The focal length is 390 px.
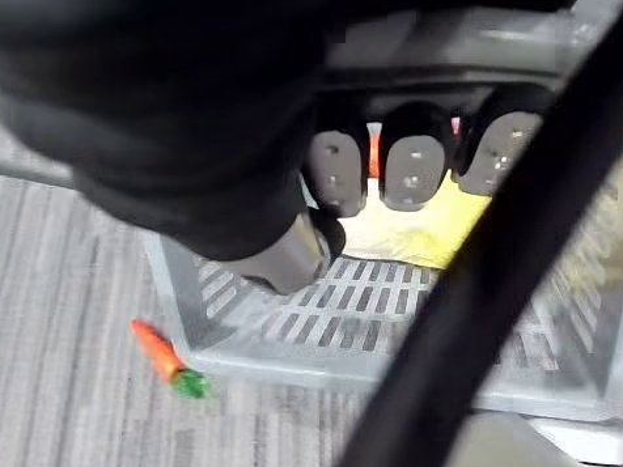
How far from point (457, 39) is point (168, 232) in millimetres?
63

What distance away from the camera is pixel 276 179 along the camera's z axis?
0.071 meters

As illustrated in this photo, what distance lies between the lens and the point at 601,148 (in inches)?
1.83

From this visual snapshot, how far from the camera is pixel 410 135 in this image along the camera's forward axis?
0.086 m

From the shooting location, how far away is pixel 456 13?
0.063m

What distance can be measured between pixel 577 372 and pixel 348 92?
0.230 m

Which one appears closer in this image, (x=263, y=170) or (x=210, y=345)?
(x=263, y=170)

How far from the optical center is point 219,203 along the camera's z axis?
6.9cm

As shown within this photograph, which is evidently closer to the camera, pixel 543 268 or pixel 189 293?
pixel 543 268

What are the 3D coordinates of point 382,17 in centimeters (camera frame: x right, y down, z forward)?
(1.2, -3.6, 6.5)

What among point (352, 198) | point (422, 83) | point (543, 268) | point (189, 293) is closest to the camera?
point (543, 268)

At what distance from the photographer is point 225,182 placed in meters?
0.065

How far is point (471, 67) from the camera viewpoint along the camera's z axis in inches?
2.72

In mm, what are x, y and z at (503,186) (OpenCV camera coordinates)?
(26, -7, 53)

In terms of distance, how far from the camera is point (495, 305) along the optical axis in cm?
4.9

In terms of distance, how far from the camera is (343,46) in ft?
0.221

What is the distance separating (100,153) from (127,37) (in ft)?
0.070

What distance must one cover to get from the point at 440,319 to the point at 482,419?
20.3 centimetres

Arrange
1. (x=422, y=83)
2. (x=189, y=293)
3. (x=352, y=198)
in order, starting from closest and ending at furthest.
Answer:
(x=422, y=83) → (x=352, y=198) → (x=189, y=293)

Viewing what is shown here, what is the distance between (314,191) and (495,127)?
0.149 feet

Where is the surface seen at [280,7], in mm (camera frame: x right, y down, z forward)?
(-4, -29, 50)

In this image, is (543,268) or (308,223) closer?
(543,268)
